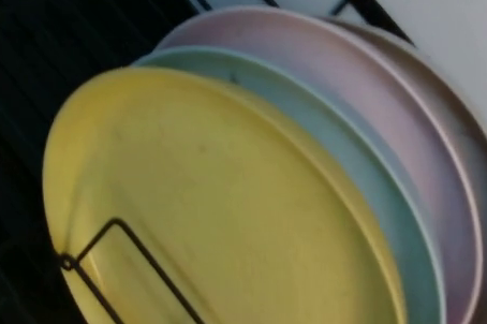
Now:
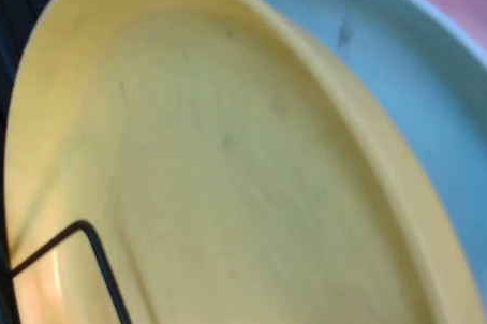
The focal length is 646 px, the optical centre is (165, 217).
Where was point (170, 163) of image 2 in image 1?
[163, 156]
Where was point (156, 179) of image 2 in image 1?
[157, 168]
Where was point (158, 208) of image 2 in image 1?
[163, 186]
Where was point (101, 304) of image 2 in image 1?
[141, 259]
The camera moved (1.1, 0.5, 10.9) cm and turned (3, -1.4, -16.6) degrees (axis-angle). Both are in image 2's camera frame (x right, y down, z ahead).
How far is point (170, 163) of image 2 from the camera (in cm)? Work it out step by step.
In image 1: (163, 156)
Lens distortion: small
Without the rotation = (163, 156) rotated by (-3, 1.4, 16.6) degrees = (191, 194)
Shift in y = 194 - 163 = 31 px
Pixels from centre = 194 - 217 = -23 px
Depth = (focal length * move down - pixels from centre * move ahead) / shift = (646 * 0.5 - (-23) * 10.9) / 31 = (323 - (-250.7)) / 31 = 573.7 / 31 = 18.5 cm
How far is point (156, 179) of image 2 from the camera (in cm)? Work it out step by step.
In image 1: (157, 168)
Lens distortion: small
Without the rotation = (157, 168) rotated by (-3, 1.4, 16.6) degrees = (182, 203)
Shift in x = 182 - 156 = 26 px
Pixels from centre = 182 - 165 = 17 px
Depth = (focal length * move right - pixels from centre * move ahead) / shift = (646 * 1.1 - 17 * 10.9) / 26 = (710.6 - 185.3) / 26 = 525.3 / 26 = 20.2 cm
